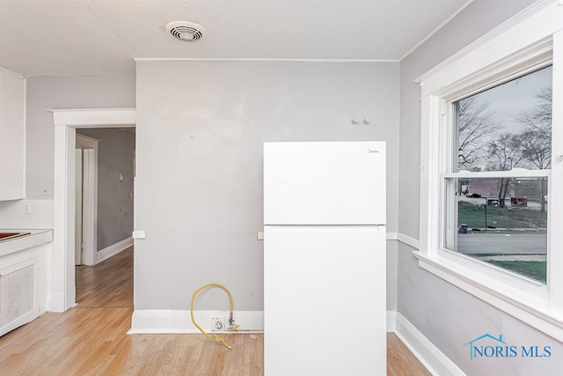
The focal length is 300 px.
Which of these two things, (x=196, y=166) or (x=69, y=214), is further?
(x=69, y=214)

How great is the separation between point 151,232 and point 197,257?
454mm

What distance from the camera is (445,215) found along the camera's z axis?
2.10 m

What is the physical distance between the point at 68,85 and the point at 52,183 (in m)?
1.00

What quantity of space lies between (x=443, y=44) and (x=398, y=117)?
2.34 ft

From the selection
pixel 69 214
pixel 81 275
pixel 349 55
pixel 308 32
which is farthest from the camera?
pixel 81 275

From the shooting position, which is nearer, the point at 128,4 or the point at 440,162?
the point at 128,4

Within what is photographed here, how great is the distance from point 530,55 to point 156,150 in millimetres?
2571

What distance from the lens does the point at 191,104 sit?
102 inches

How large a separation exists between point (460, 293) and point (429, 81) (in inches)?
56.5

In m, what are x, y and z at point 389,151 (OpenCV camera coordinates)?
(0.96, -0.33, 2.63)

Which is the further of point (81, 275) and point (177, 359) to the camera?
point (81, 275)

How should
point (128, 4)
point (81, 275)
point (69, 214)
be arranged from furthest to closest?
point (81, 275)
point (69, 214)
point (128, 4)

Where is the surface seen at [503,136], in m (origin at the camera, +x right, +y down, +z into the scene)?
(1.22, -0.28, 1.63)

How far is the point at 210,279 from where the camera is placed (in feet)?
8.55

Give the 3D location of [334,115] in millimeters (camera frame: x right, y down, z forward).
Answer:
(468, -634, 2605)

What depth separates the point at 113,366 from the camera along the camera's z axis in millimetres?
2115

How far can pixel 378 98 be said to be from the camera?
2.62 m

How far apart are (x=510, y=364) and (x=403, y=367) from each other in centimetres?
81

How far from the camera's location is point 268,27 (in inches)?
79.5

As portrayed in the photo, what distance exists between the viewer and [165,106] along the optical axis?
258cm

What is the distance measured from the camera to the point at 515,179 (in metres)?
1.55

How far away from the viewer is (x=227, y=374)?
205cm
